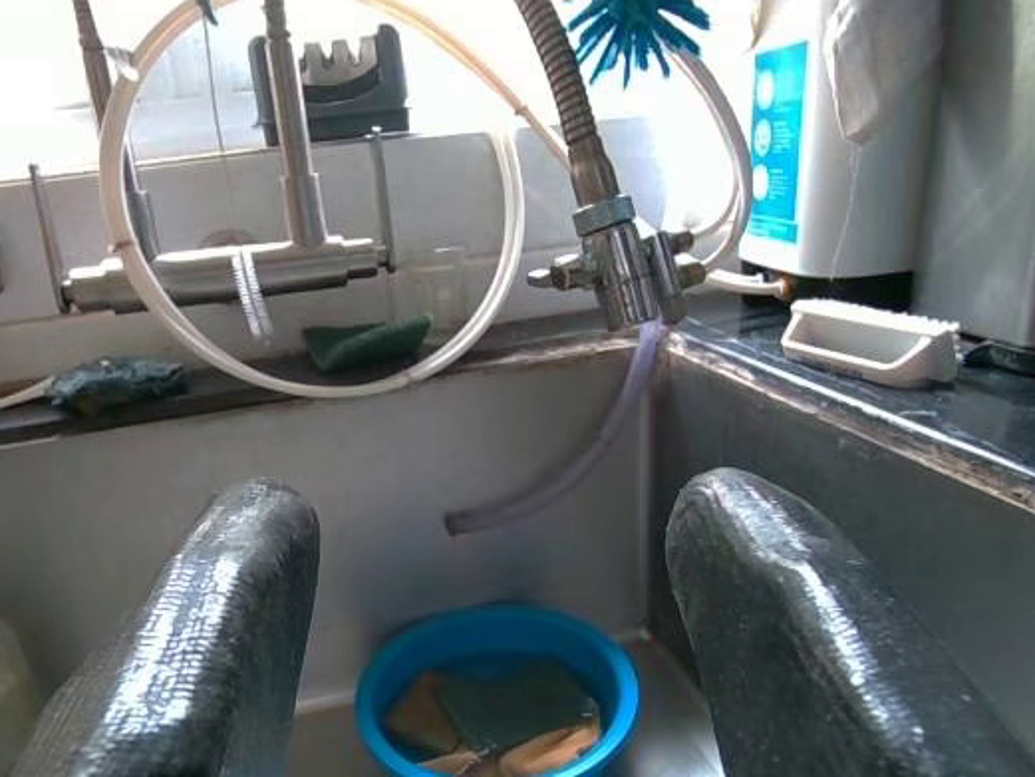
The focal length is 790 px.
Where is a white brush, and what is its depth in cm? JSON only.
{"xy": [871, 342], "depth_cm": 36.1}
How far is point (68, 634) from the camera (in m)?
0.48
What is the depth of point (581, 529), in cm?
53.4
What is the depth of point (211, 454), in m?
0.46
